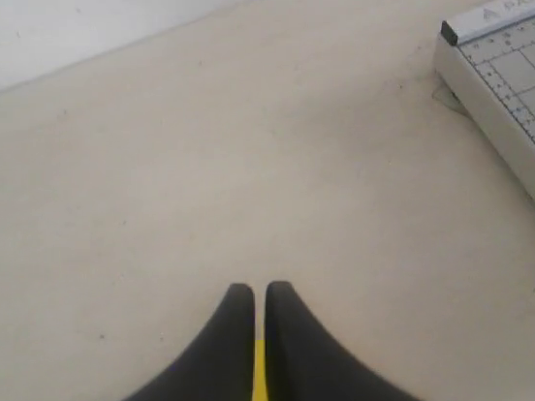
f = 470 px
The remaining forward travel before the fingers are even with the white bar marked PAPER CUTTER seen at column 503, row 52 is 8 in.
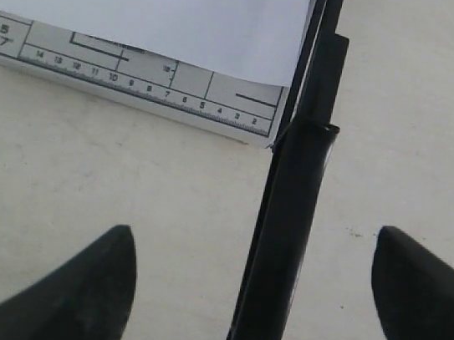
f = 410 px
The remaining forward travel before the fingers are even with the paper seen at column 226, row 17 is 6 in.
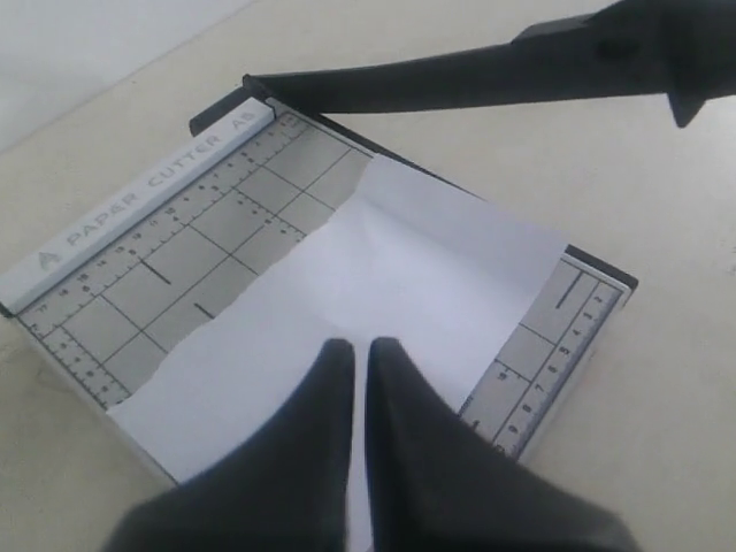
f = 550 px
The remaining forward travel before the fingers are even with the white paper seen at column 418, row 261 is 5 in.
